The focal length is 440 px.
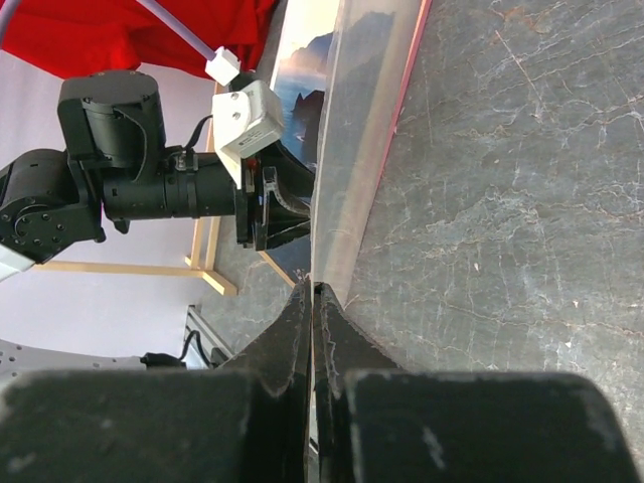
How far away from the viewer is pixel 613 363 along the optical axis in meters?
0.23

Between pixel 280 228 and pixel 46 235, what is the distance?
0.613ft

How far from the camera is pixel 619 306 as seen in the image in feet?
0.75

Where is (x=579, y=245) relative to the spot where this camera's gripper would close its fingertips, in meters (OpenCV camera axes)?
(0.150, -0.015, 0.100)

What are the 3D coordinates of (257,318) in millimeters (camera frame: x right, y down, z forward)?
(-93, 111, 625)

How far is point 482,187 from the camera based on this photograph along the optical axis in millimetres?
310

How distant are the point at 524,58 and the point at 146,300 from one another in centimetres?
81.5

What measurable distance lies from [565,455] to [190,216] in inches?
14.59

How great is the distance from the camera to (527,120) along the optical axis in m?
0.28

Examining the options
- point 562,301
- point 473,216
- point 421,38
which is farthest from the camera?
point 421,38

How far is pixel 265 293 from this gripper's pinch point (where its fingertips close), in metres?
0.47

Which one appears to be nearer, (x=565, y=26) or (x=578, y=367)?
(x=578, y=367)

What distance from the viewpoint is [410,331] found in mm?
358

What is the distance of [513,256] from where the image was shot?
11.18 inches

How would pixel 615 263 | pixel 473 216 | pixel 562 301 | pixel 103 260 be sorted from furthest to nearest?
1. pixel 103 260
2. pixel 473 216
3. pixel 562 301
4. pixel 615 263

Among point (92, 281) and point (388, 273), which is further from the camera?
point (92, 281)

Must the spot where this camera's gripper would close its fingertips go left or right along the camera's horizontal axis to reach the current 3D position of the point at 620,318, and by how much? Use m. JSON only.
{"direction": "right", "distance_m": 0.159}

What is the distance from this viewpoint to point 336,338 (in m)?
0.09

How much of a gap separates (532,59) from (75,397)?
1.072 feet

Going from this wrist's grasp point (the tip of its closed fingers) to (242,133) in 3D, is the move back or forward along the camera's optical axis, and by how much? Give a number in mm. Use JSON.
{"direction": "forward", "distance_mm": 147}

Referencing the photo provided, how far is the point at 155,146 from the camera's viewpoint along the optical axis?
33.1 centimetres

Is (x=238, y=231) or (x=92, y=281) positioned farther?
(x=92, y=281)

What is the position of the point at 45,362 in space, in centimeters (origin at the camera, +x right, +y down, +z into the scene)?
(-31.8, 14.0, 49.4)

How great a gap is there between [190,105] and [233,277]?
0.36 metres

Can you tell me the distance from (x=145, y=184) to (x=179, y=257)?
0.57 metres

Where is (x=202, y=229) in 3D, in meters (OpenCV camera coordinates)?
(-0.220, -0.021, 0.800)

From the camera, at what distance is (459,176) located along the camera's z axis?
1.081 ft
